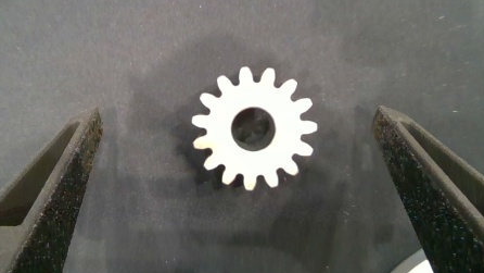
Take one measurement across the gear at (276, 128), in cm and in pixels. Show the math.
True span ≈ 3.9 cm
Edge pixels: (204, 128), (316, 128)
Span in pixels = 316 − 204 = 112 px
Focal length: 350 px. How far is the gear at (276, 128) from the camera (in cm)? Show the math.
Depth = focal length × true span ÷ span in pixels = 350 × 3.9 ÷ 112 = 12.2 cm
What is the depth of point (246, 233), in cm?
14.9
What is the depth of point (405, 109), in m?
0.139
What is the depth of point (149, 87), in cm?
14.6
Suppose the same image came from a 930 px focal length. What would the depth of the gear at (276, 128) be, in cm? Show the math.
Depth = focal length × true span ÷ span in pixels = 930 × 3.9 ÷ 112 = 32.4 cm
